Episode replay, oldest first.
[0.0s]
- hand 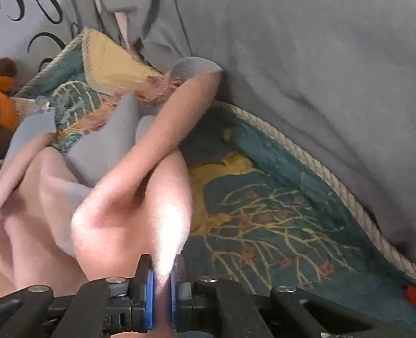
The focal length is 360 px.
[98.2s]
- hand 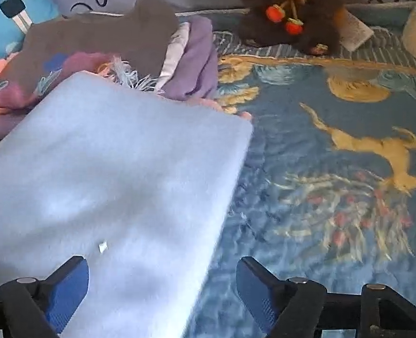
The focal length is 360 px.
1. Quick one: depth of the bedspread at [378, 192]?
30 centimeters.
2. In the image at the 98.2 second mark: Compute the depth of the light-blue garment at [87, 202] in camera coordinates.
24 centimeters.
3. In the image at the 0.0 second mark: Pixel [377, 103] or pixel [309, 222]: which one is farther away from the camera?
Pixel [309, 222].
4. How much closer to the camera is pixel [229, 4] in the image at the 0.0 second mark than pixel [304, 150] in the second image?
9 centimeters.
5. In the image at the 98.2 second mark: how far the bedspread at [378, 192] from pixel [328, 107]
14 centimeters.
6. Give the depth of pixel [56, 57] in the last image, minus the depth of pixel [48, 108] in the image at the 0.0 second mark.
-9 centimeters.
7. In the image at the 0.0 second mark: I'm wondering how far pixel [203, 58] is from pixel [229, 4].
8 centimeters.
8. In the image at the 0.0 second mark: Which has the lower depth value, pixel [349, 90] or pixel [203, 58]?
Pixel [349, 90].
